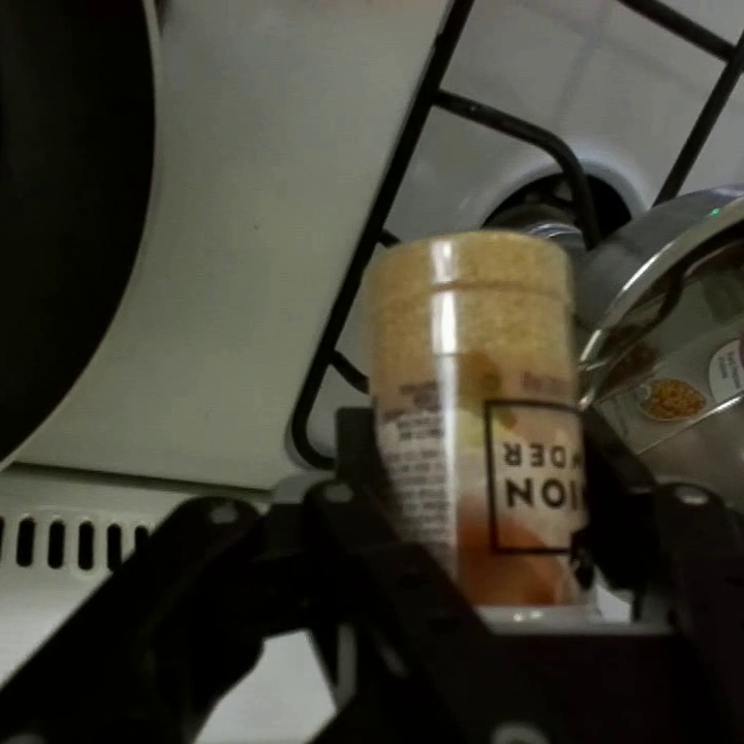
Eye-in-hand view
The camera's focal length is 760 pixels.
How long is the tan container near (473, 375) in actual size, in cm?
6.9
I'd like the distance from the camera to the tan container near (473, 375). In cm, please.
14.1
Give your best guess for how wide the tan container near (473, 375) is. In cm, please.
3.8
